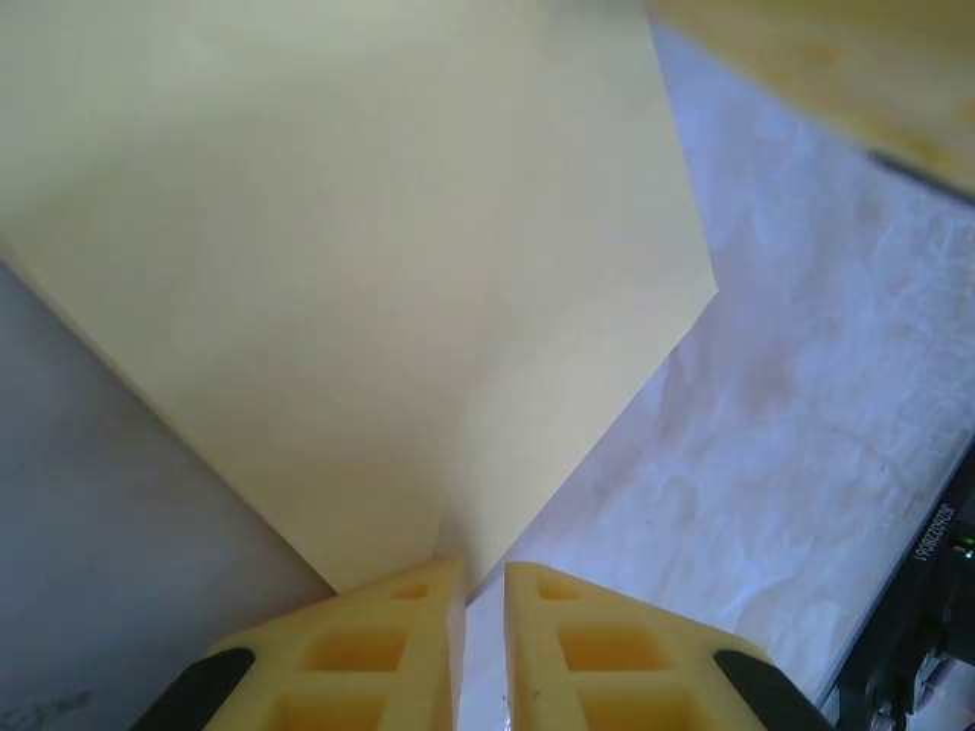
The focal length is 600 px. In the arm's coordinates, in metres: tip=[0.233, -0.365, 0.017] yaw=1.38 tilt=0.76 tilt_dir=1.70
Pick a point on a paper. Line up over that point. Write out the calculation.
Paper: at (381, 242)
Spot straight below the gripper: (468, 580)
Offset right in the image ~ -0.014 m
Offset up in the image ~ 0.053 m
Image right, in the arm's axes = (cos(yaw), sin(yaw)) = (cos(1.38), sin(1.38)) = (0.190, 0.982)
Image up, in the arm's axes = (-sin(yaw), cos(yaw)) = (-0.982, 0.190)
Move = offset right * image right + offset up * image up = -0.014 * (0.190, 0.982) + 0.053 * (-0.982, 0.190) = (-0.055, -0.004) m
Goal = tip + move = (0.233, -0.365) + (-0.055, -0.004) = (0.178, -0.369) m
Distance to move = sqrt((-0.055)**2 + (-0.004)**2) = 0.055 m
Lined up to begin with (within 0.02 m)? 0.055 >= 0.02, so no
